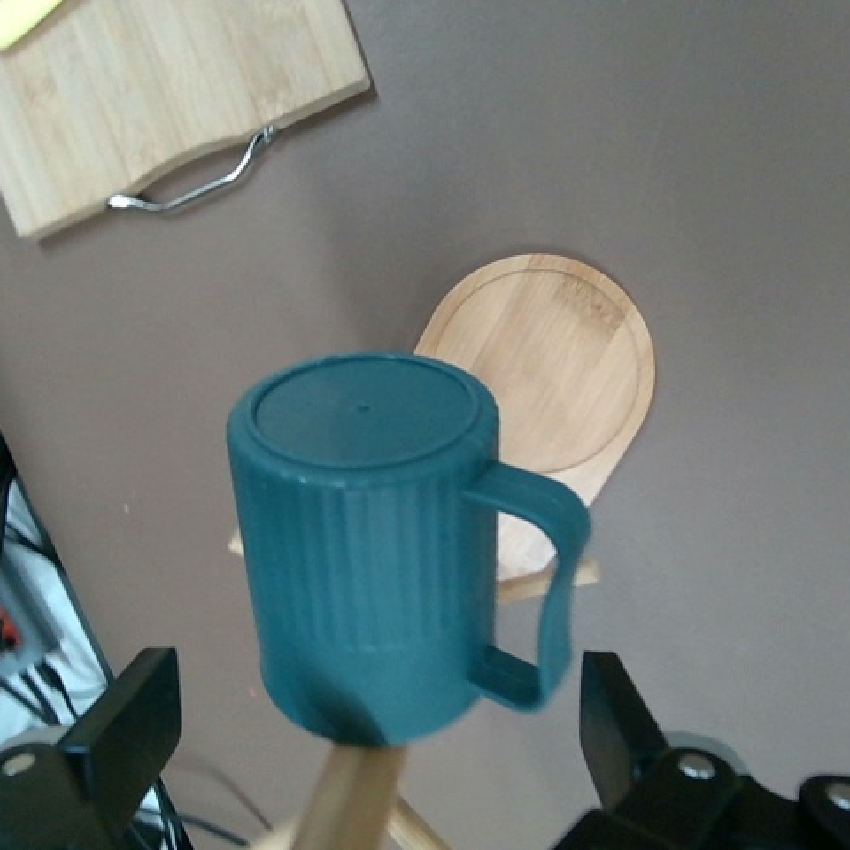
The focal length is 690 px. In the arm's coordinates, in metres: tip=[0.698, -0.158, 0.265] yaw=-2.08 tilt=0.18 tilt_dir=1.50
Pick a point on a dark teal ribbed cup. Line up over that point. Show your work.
Dark teal ribbed cup: pixel (374, 549)
Spot straight below the gripper: (399, 643)
Offset right in the picture ~ -0.003 m
Offset up in the picture ~ 0.030 m
Picture right, in the arm's axes = (cos(yaw), sin(yaw)) = (cos(-2.08), sin(-2.08)) = (-0.487, -0.873)
Picture up, in the arm's axes = (-sin(yaw), cos(yaw)) = (0.873, -0.487)
Move = offset right * picture right + offset up * picture up = -0.003 * (-0.487, -0.873) + 0.030 * (0.873, -0.487) = (0.028, -0.012) m
New position = tip + move = (0.698, -0.158) + (0.028, -0.012) = (0.726, -0.170) m
Length of the move = sqrt(0.028**2 + (-0.012)**2) = 0.030 m
Lined up before the move (within 0.02 m)? 0.030 >= 0.02, so no
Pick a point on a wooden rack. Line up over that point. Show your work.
Wooden rack: pixel (548, 353)
Spot straight below the gripper: (399, 643)
Offset right in the picture ~ 0.044 m
Offset up in the picture ~ 0.067 m
Picture right, in the arm's axes = (cos(yaw), sin(yaw)) = (cos(-2.08), sin(-2.08)) = (-0.487, -0.873)
Picture up, in the arm's axes = (-sin(yaw), cos(yaw)) = (0.873, -0.487)
Move = offset right * picture right + offset up * picture up = 0.044 * (-0.487, -0.873) + 0.067 * (0.873, -0.487) = (0.037, -0.071) m
New position = tip + move = (0.698, -0.158) + (0.037, -0.071) = (0.735, -0.229) m
Length of the move = sqrt(0.037**2 + (-0.071)**2) = 0.080 m
Lined up before the move (within 0.02 m)? 0.080 >= 0.02, so no
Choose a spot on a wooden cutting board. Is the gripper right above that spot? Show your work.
Wooden cutting board: pixel (135, 107)
Spot straight below the gripper: (399, 643)
Offset right in the picture ~ -0.199 m
Offset up in the picture ~ 0.217 m
Picture right, in the arm's axes = (cos(yaw), sin(yaw)) = (cos(-2.08), sin(-2.08)) = (-0.487, -0.873)
Picture up, in the arm's axes = (-sin(yaw), cos(yaw)) = (0.873, -0.487)
Move = offset right * picture right + offset up * picture up = -0.199 * (-0.487, -0.873) + 0.217 * (0.873, -0.487) = (0.286, 0.068) m
New position = tip + move = (0.698, -0.158) + (0.286, 0.068) = (0.984, -0.090) m
Length of the move = sqrt(0.286**2 + 0.068**2) = 0.294 m
Lined up (within 0.02 m)? 0.294 >= 0.02, so no
